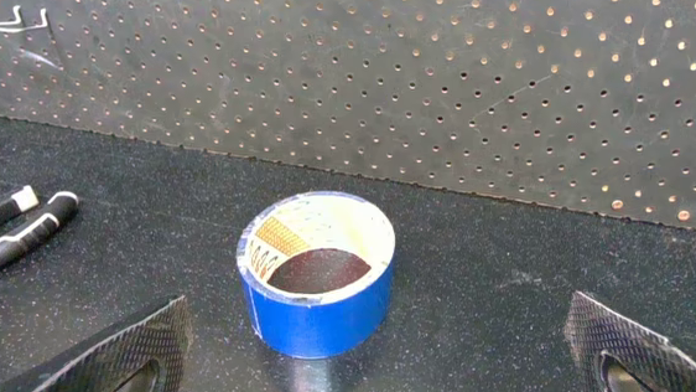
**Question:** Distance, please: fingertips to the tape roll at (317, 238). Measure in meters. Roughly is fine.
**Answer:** 0.19 meters from the fingertips.

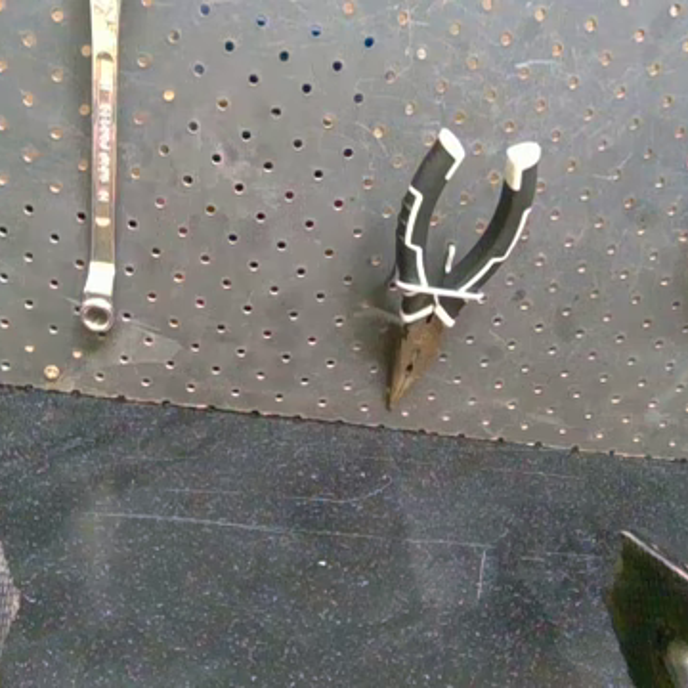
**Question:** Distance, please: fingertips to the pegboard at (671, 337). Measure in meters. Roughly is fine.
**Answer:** 0.35 meters from the fingertips.

